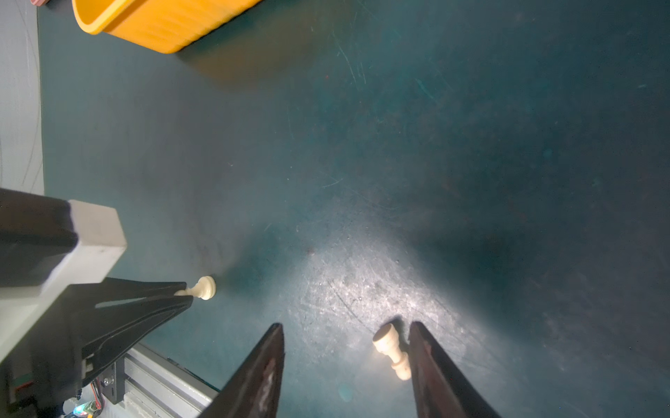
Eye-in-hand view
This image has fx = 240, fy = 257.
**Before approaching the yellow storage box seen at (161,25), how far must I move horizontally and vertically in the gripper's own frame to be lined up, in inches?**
Left 6.2 in, then up 5.1 in.

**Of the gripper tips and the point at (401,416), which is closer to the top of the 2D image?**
The gripper tips.

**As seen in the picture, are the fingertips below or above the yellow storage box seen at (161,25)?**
Below.

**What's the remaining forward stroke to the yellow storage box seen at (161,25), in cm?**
Roughly 18.6 cm.

